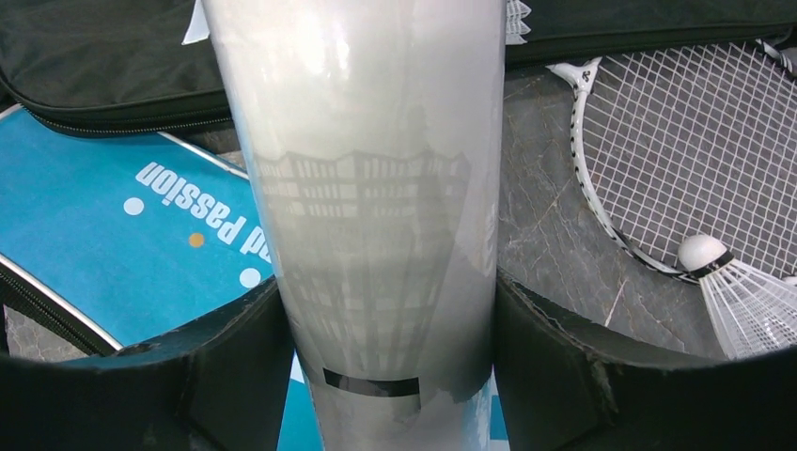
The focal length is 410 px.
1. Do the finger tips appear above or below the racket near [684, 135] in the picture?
below
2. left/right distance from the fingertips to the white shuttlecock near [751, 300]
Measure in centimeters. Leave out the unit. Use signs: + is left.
-22.3
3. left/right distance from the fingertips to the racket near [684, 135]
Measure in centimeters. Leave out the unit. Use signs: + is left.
-21.8
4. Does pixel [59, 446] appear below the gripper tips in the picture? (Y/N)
Y
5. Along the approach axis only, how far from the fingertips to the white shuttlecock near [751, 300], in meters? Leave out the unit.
0.042
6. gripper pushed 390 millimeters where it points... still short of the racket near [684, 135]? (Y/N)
N
